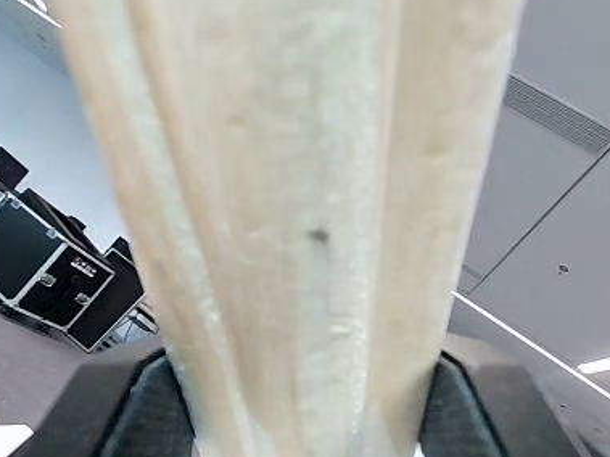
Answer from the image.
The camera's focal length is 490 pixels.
Point (279,319) is less than 8.6 cm from camera, true?
A) No
B) Yes
B
how far is point (139,195) from point (290,325) in real life
A) 1.2 cm
B) 5.3 cm
C) 2.6 cm
D) 0.6 cm
C
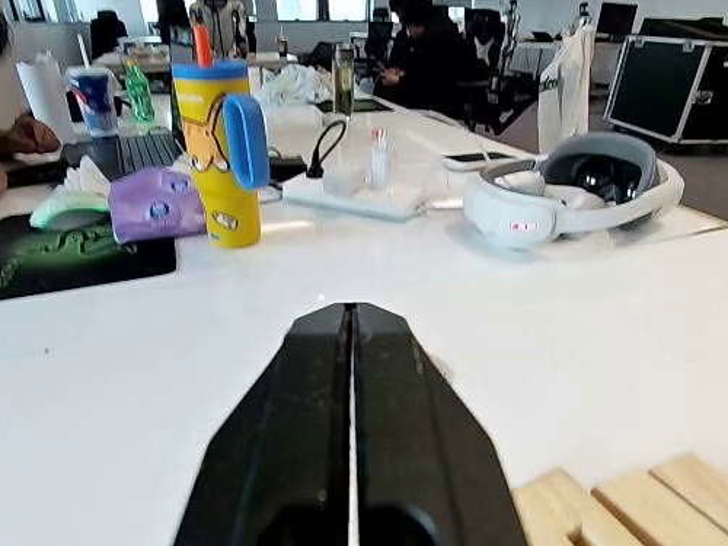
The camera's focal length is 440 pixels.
Point (47,83) is less than 200 cm from camera, true?
A) No
B) Yes
B
how far is point (172,267) from point (284,243) in real life
A) 14.5 cm
B) 30.2 cm
A
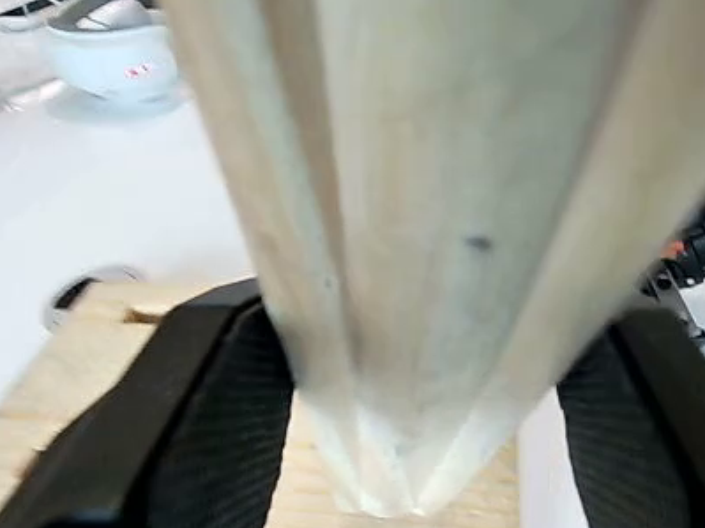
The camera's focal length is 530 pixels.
Point (393,366) is less than 5.8 cm from camera, true?
A) No
B) Yes
A
how far is point (393,366) from point (582,460) in real life
A) 3.0 cm
B) 5.6 cm
C) 1.6 cm
A
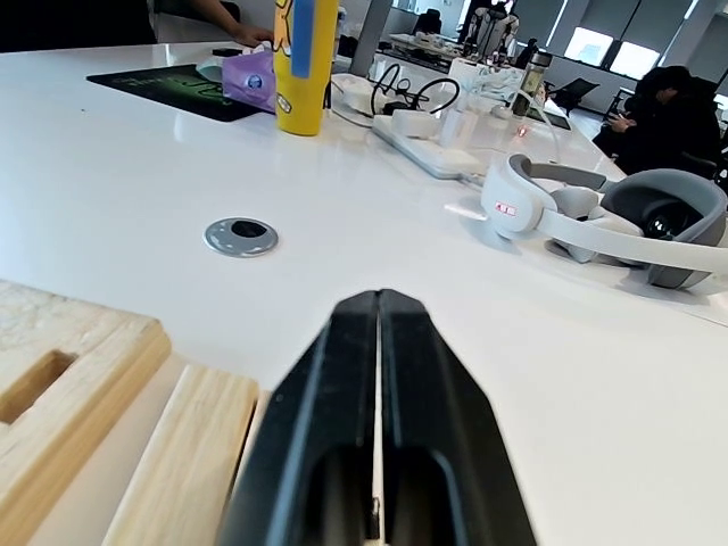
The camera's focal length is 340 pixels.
Point (217,487) is less than 31 cm from camera, true?
A) Yes
B) No
A
how far is point (217,487) from point (133,369) in real life
A) 7.0 cm
B) 9.9 cm
A
